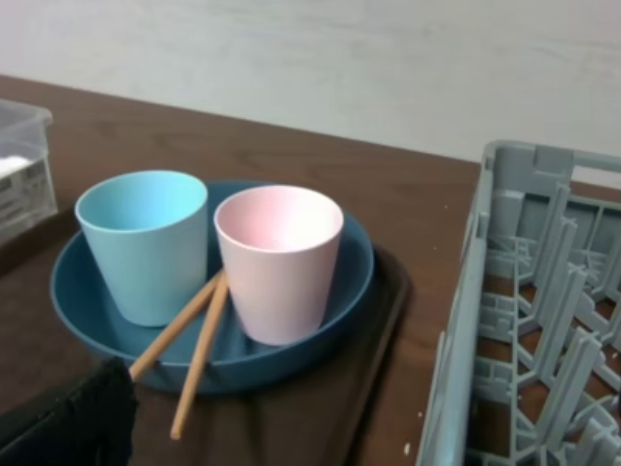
(1) Does the gripper move away from the pink cup at 279,220 when it travels right? True or false?
Solution: True.
(2) For the light-blue cup at 141,211, the stationary target, which direction must the dark-blue dish at 251,364 be moved horizontally in the image?
Solution: Left.
(3) Ignoring left and right, is the light-blue cup at 141,211 up or down from the dark-blue dish at 251,364 in the picture?
Solution: Up.
(4) Toward the dark-blue dish at 251,364, does the pink cup at 279,220 need to move up or down in the image?
Solution: Down.
